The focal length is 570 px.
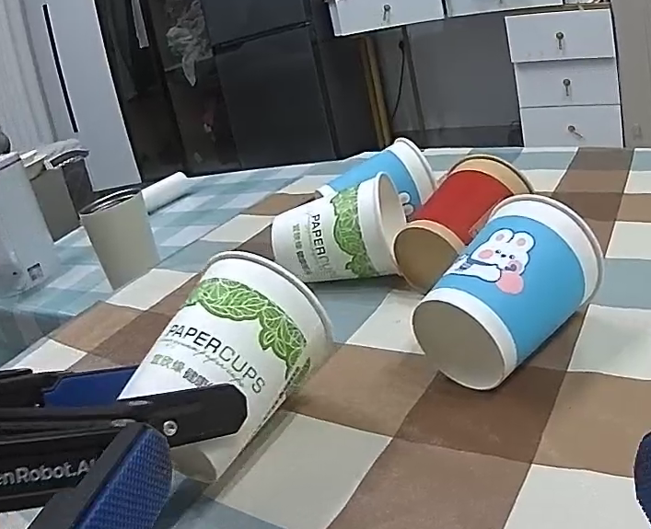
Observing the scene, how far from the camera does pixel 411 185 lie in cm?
46.8

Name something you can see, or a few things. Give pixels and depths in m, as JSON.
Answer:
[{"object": "white appliance", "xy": [5, 230], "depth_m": 0.922}]

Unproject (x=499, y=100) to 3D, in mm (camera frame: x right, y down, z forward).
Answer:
(771, -747, 2397)

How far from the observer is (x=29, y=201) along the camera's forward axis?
979 millimetres

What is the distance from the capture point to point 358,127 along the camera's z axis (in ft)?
8.450

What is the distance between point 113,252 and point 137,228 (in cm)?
4.4

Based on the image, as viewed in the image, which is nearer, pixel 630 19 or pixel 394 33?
pixel 630 19

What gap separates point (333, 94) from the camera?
7.914 ft

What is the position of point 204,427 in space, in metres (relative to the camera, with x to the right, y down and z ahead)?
(-0.040, 0.053, 0.178)

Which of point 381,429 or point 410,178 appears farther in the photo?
point 410,178

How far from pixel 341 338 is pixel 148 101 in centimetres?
355.0

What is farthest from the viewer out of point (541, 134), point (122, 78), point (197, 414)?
point (122, 78)

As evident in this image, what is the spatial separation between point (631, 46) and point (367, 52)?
1286mm

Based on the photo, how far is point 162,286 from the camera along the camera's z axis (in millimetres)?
511

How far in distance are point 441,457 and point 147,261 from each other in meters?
0.560

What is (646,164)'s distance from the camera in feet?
1.723

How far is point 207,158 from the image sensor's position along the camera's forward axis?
11.120 ft

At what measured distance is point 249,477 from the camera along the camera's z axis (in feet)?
0.852
